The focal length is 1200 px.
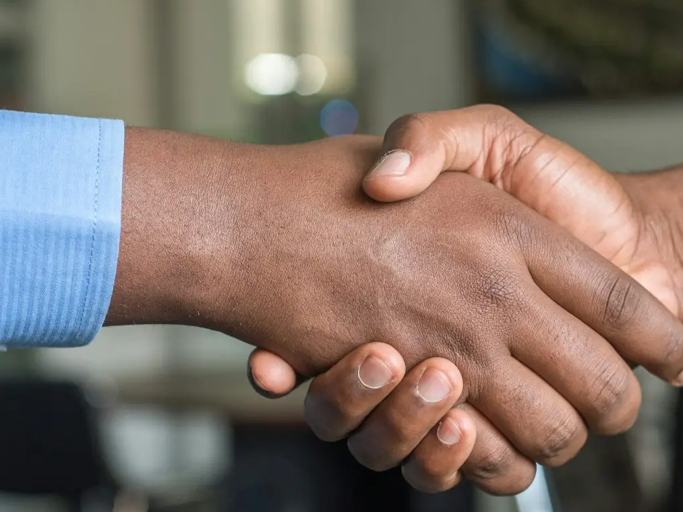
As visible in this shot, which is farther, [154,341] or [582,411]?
[154,341]

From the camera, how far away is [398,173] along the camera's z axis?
1.10 metres

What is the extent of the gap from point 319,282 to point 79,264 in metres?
0.23

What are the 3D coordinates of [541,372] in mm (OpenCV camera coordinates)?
(195, 114, 1168)

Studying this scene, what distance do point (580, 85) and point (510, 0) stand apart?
0.43 metres

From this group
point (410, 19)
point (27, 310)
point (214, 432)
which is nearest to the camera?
point (27, 310)

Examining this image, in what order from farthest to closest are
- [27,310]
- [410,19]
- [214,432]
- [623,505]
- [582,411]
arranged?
[214,432], [410,19], [623,505], [582,411], [27,310]

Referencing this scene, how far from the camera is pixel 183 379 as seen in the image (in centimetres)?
325

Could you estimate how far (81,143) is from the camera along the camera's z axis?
1.00 meters

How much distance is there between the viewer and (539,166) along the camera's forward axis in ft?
4.11

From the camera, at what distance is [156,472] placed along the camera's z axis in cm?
583

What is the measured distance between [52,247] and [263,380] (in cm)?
25

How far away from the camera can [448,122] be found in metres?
1.19

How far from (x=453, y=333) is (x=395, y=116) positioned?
3653mm

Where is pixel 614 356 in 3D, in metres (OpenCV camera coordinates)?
(0.27, 0.10, 1.17)

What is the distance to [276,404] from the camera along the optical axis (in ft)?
8.78

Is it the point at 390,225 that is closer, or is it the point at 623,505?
the point at 390,225

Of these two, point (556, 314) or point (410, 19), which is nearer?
point (556, 314)

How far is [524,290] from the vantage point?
1145mm

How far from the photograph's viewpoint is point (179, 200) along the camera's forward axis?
1042mm

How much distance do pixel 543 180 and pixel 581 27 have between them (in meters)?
2.85

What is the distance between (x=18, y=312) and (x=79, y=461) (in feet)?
6.28

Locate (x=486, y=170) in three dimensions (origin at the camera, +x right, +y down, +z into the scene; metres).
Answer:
(0.15, -0.09, 1.26)
